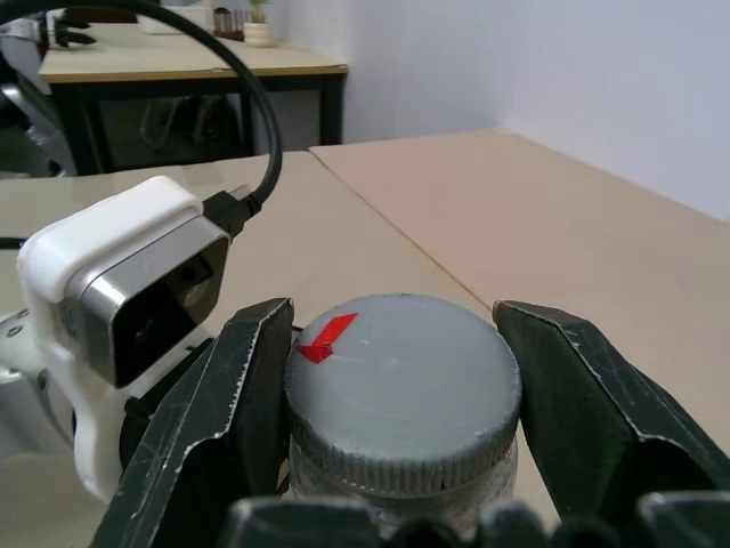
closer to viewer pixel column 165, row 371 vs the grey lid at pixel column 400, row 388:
grey lid at pixel column 400, row 388
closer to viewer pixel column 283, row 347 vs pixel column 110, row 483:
pixel column 283, row 347
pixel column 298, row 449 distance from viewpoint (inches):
3.3
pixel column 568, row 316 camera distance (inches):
3.3
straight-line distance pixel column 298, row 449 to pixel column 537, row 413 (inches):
1.8
